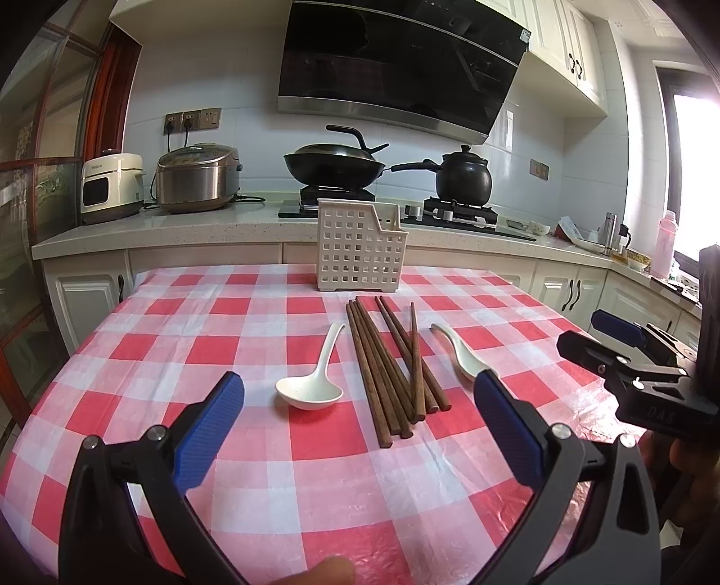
How do the point at column 225, row 366 and the point at column 472, row 322 compare, which is closer to the camera?
Answer:
The point at column 225, row 366, I think.
Estimate how far the point at column 225, row 366 lies from the point at column 525, row 211 in the physical scene.
Answer:
Roughly 1646 mm.
between the point at column 198, row 250 and the point at column 562, row 416 which is further from camera
Answer:
the point at column 198, row 250
Kindly provide the distance between the point at column 472, row 322 and the point at column 562, row 416.
Answer:
About 211 mm apart.
Kindly provide the distance between the point at column 254, row 158 and the point at column 564, row 195.
Answer:
approx 1743 mm
Give me the depth of the point at column 564, row 195.
Answer:
Somewhere near 1304 mm.
